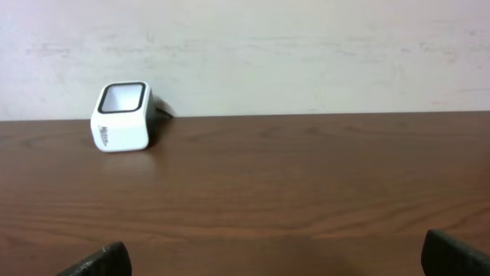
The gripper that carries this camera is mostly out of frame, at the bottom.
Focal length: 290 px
Q: Sideways distance, fingertips to the white barcode scanner?
A: Left by 23.8 cm
Q: Looking down the gripper's axis, how far ahead of the tips is the white barcode scanner?
A: Around 37.4 cm
